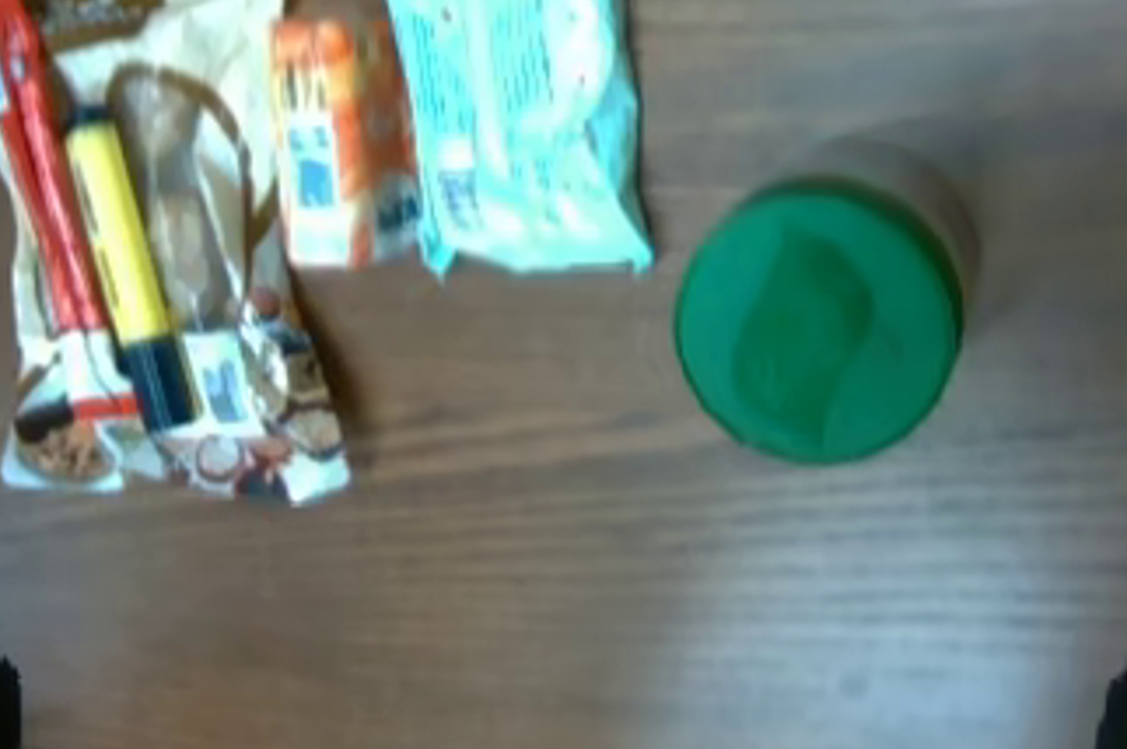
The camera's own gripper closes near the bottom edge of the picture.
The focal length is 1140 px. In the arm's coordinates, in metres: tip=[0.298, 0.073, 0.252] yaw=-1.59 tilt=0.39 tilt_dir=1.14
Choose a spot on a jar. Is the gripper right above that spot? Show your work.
Jar: at (820, 320)
Going straight down, the gripper lands at: (843, 255)
Error right in the picture ≈ -0.004 m
Error up in the picture ≈ -0.015 m
Picture right, in the arm's axes = (cos(yaw), sin(yaw)) = (cos(-1.59), sin(-1.59)) = (-0.019, -1.000)
Picture up, in the arm's axes = (-sin(yaw), cos(yaw)) = (1.000, -0.019)
Move = error right × picture right + error up × picture up = -0.004 × (-0.019, -1.000) + (-0.015) × (1.000, -0.019) = (-0.015, 0.004) m
Target = tip + move = (0.298, 0.073) + (-0.015, 0.004) = (0.283, 0.077) m
Distance to move = √((-0.015)² + 0.004²) = 0.016 m
Lined up (within 0.02 m)? 0.016 < 0.02, so yes
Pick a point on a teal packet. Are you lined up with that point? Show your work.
Teal packet: at (509, 57)
Going straight down, the gripper lands at: (843, 255)
Error right in the picture ≈ -0.107 m
Error up in the picture ≈ 0.037 m
Picture right, in the arm's axes = (cos(yaw), sin(yaw)) = (cos(-1.59), sin(-1.59)) = (-0.019, -1.000)
Picture up, in the arm's axes = (-sin(yaw), cos(yaw)) = (1.000, -0.019)
Move = error right × picture right + error up × picture up = -0.107 × (-0.019, -1.000) + 0.037 × (1.000, -0.019) = (0.039, 0.106) m
Target = tip + move = (0.298, 0.073) + (0.039, 0.106) = (0.337, 0.179) m
Distance to move = √(0.039² + 0.106²) = 0.113 m
Lined up (within 0.02 m)? 0.113 ≥ 0.02, so no
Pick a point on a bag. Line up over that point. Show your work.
Bag: at (134, 197)
Going straight down, the gripper lands at: (843, 255)
Error right in the picture ≈ -0.248 m
Error up in the picture ≈ -0.015 m, after correcting for the viewing angle (in raw pixels, the point is above the landing spot)
Picture right, in the arm's axes = (cos(yaw), sin(yaw)) = (cos(-1.59), sin(-1.59)) = (-0.019, -1.000)
Picture up, in the arm's axes = (-sin(yaw), cos(yaw)) = (1.000, -0.019)
Move = error right × picture right + error up × picture up = -0.248 × (-0.019, -1.000) + (-0.015) × (1.000, -0.019) = (-0.010, 0.248) m
Target = tip + move = (0.298, 0.073) + (-0.010, 0.248) = (0.288, 0.321) m
Distance to move = √((-0.010)² + 0.248²) = 0.248 m
Lined up before the move (within 0.02 m)? 0.248 ≥ 0.02, so no
